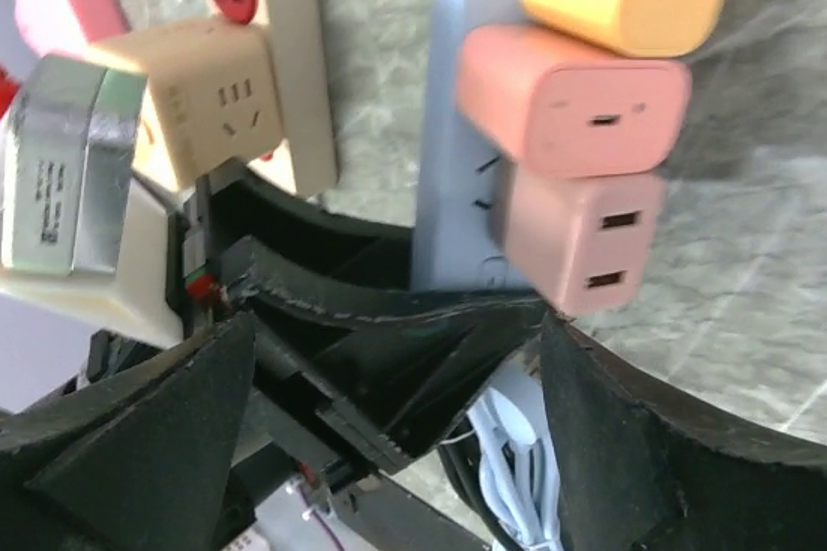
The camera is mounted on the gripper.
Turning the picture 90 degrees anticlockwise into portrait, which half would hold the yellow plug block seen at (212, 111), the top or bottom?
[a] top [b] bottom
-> b
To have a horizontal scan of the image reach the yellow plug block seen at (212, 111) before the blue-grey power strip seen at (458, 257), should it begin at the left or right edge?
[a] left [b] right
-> a
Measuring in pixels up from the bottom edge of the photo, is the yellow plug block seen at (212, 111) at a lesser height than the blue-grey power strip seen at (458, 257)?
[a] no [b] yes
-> a
